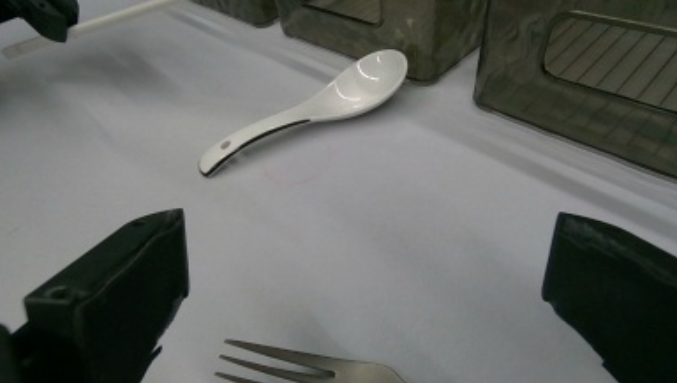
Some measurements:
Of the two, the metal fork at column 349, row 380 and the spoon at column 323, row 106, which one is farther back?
the spoon

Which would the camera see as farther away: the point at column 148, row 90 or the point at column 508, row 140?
the point at column 148, row 90

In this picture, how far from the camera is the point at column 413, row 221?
around 7.0 in

